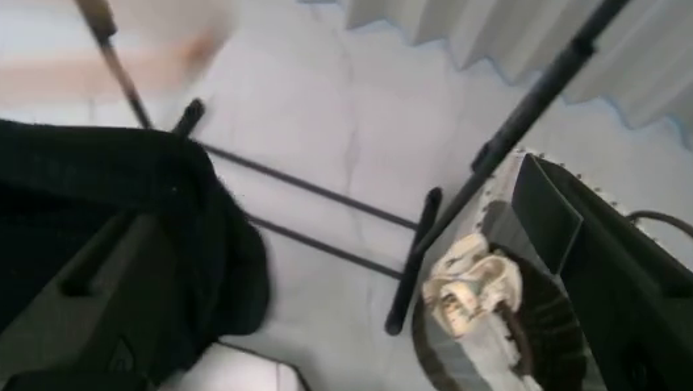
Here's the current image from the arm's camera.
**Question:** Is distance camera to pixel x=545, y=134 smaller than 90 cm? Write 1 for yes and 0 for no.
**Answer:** 0

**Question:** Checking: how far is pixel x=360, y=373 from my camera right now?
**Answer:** 98.5 cm.

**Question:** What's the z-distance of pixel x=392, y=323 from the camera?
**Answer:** 102.4 cm.

